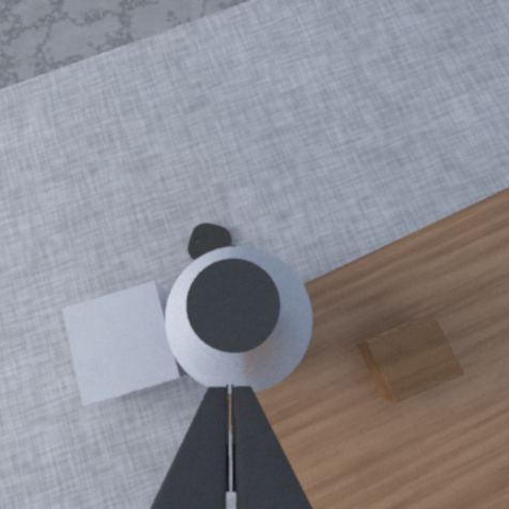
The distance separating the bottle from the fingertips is 1.0 in.
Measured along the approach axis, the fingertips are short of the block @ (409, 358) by 4.7 in.
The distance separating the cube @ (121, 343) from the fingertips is 5.1 in.
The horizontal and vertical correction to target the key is 0.5 in to the left and 0.1 in up.
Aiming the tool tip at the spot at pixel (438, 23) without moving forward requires 5.9 in to the right and 5.7 in up.
